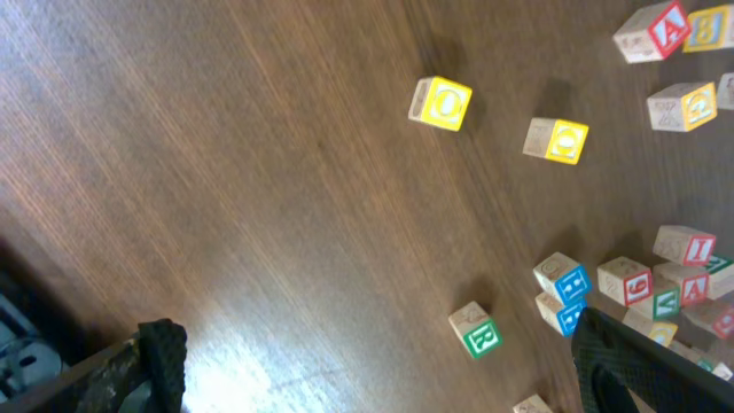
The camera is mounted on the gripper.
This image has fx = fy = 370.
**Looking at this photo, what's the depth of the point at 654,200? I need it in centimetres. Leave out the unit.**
35.8

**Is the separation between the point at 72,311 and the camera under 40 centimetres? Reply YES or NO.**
YES

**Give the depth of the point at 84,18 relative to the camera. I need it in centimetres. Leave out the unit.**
22.9

